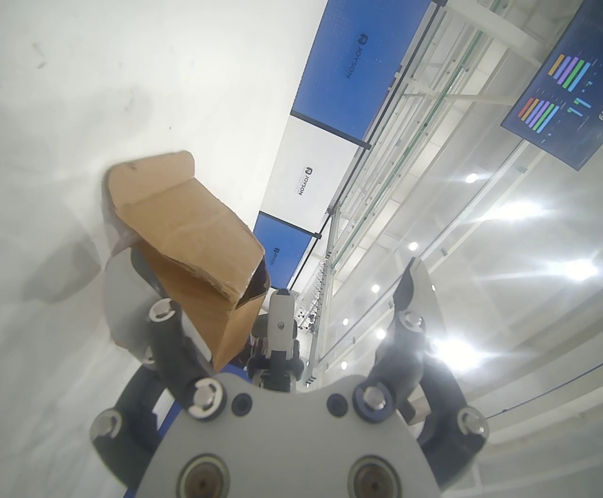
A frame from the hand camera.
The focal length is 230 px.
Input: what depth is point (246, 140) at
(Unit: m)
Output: approximately 0.28 m
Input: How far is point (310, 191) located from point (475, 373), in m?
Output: approximately 4.35 m
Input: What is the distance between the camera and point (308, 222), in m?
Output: approximately 3.37 m
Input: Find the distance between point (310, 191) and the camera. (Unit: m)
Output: approximately 3.10 m
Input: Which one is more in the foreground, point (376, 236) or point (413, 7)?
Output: point (413, 7)
